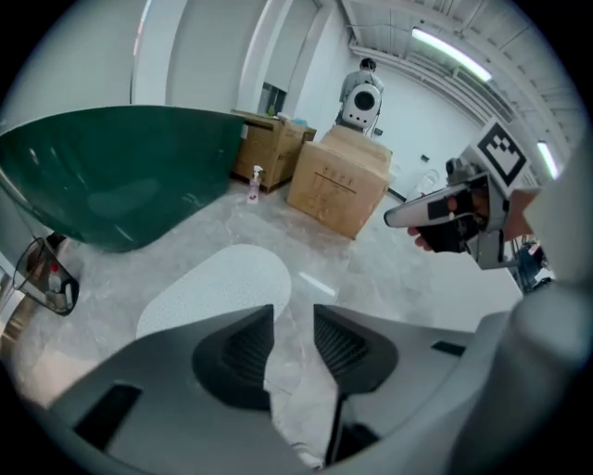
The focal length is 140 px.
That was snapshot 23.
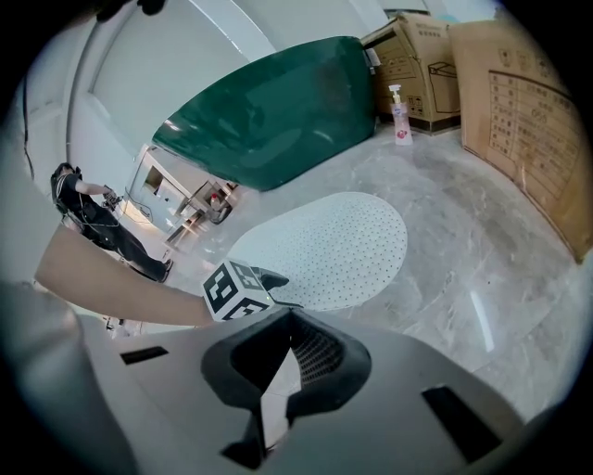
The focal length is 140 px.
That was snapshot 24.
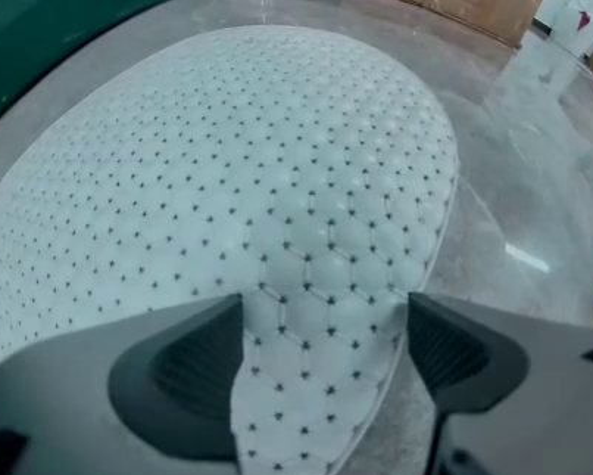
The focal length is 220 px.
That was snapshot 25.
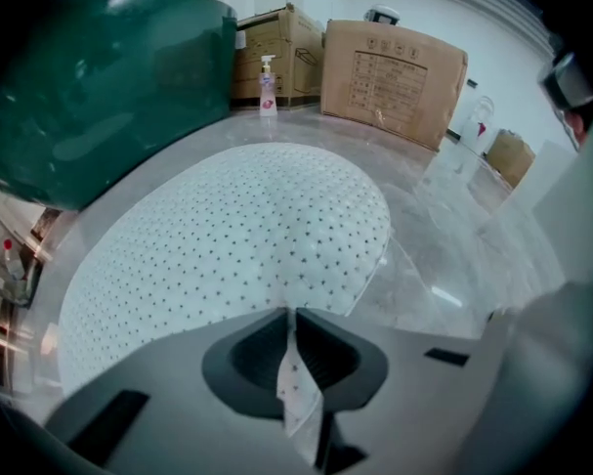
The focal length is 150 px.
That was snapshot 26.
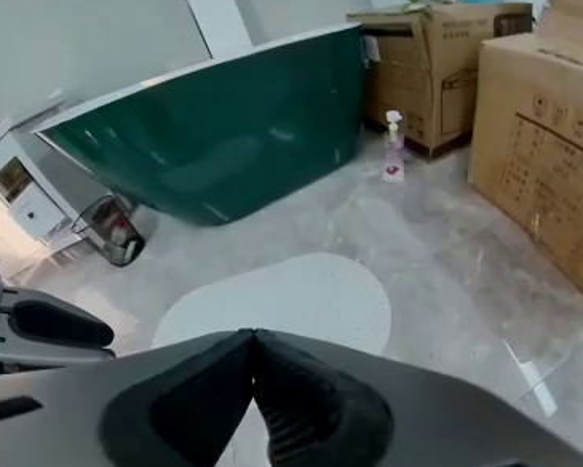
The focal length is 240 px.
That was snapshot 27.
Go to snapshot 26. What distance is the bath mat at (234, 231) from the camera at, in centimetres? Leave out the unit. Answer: 15.8
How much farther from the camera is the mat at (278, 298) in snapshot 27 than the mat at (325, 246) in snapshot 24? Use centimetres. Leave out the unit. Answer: 29.0
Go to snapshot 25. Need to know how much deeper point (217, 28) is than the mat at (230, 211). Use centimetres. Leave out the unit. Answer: 11.0
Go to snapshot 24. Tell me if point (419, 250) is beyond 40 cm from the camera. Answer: No.
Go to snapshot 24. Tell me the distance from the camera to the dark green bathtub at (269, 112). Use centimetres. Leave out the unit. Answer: 44.9
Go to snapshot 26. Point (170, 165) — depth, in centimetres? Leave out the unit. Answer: 27.3
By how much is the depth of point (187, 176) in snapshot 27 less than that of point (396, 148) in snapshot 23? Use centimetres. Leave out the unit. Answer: 146.5
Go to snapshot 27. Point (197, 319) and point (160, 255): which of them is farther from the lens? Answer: point (160, 255)
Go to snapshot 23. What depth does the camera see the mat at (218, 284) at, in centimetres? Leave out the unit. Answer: 48.9
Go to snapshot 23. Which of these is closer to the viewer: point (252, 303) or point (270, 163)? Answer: point (252, 303)
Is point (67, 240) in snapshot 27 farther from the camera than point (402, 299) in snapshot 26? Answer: Yes.
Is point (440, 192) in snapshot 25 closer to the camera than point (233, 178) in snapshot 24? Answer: Yes.
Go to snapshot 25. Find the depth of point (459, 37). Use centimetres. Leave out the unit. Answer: 26.4
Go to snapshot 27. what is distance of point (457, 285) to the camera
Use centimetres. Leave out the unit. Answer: 54.6
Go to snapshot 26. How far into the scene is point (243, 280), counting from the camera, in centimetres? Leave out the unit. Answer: 12.7
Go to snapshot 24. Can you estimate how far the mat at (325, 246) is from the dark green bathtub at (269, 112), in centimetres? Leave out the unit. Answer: 57.4
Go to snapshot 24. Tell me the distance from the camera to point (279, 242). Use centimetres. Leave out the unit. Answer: 47.7
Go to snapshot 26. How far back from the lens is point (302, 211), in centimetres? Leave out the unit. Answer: 17.8
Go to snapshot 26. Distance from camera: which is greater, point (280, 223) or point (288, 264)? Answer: point (280, 223)
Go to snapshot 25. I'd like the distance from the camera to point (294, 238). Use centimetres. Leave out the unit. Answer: 12.2
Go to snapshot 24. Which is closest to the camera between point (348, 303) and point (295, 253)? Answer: point (348, 303)
